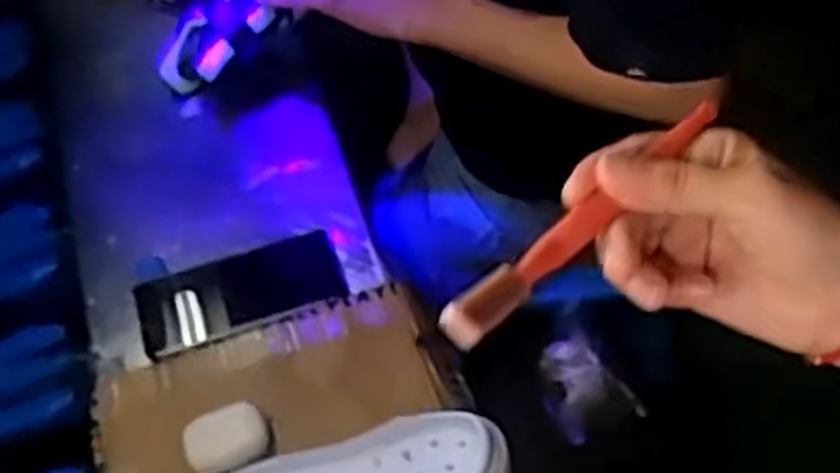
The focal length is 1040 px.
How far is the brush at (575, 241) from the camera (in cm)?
35.4
